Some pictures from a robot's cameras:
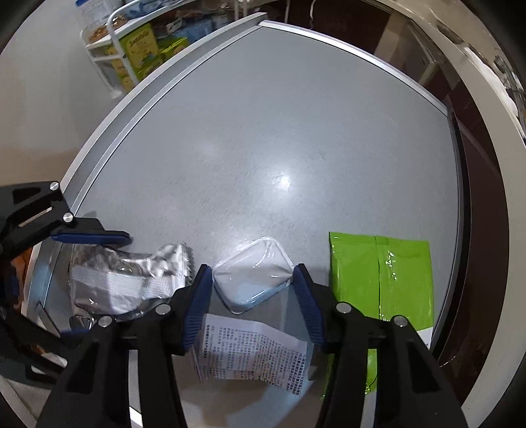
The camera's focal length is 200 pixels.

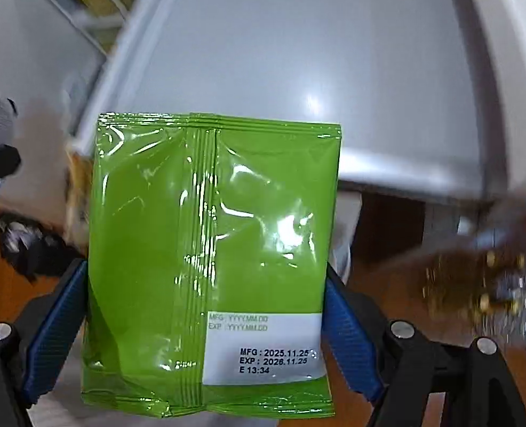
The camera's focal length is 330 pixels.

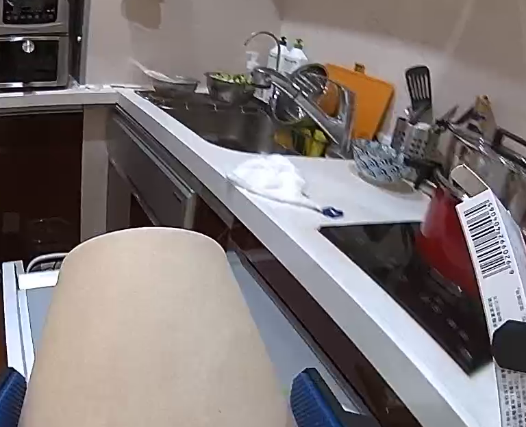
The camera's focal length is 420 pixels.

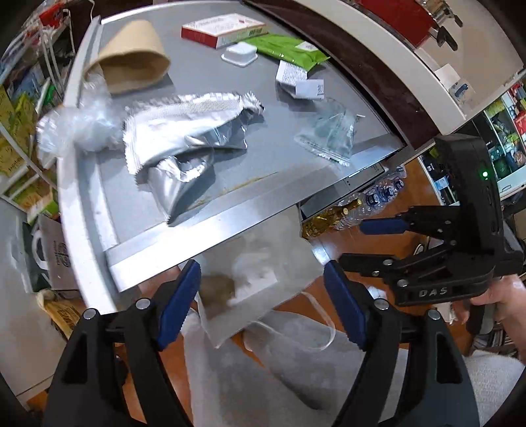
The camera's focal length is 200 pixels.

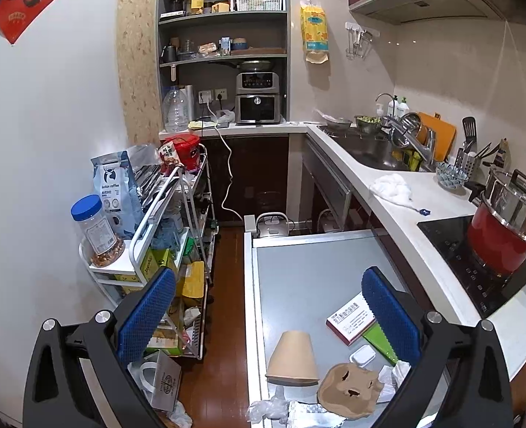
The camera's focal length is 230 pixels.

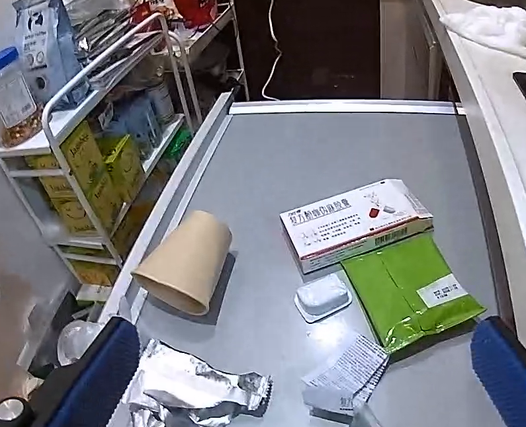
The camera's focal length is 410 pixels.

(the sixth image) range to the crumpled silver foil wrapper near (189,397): 30cm
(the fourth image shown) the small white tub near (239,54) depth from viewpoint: 18cm
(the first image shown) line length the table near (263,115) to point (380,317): 17cm
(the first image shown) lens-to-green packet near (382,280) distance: 11cm
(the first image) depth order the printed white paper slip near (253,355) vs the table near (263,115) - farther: the table
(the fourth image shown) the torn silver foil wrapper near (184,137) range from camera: 12cm
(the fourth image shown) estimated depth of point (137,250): 10cm
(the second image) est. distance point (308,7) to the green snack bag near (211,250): 30cm
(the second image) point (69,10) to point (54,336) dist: 89cm
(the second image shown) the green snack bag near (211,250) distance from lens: 10cm
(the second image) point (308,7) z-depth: 29cm
